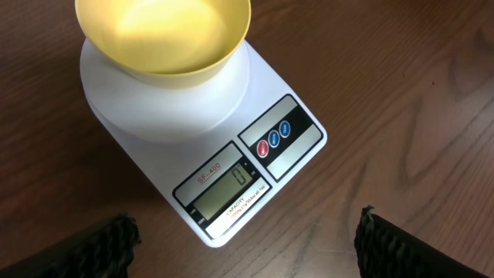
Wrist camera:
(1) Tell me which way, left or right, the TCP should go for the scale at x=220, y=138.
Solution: Left
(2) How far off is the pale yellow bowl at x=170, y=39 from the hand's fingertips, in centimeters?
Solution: 17.9 centimeters
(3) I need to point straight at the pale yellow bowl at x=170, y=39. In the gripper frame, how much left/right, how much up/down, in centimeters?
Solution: 6.6 centimeters left; 5.5 centimeters up
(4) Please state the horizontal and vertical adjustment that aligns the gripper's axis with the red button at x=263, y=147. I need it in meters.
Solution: 0.013 meters right; 0.033 meters down
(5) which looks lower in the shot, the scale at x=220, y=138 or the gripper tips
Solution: The gripper tips
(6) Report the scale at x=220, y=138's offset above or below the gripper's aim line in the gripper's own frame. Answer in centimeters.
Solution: 2.3 centimeters down
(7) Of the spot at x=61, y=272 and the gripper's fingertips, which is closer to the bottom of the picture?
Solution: The spot at x=61, y=272
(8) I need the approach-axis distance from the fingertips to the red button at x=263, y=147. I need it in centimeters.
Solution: 12.9 centimeters
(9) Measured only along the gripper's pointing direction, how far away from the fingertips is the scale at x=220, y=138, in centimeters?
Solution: 12.5 centimeters
